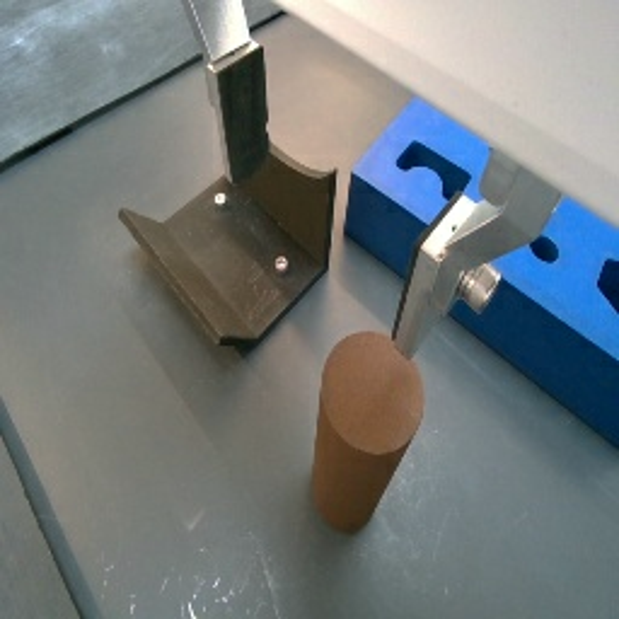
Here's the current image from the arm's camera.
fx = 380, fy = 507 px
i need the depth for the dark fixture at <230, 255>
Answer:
298mm
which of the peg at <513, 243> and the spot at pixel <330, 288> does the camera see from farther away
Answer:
The spot at pixel <330, 288>
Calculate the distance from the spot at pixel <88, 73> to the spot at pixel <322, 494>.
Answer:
385mm
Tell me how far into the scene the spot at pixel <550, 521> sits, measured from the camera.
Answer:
221mm
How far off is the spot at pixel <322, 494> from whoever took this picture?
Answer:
197mm
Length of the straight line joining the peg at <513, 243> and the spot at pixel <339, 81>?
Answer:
380mm
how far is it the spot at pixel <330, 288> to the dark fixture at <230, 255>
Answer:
81mm
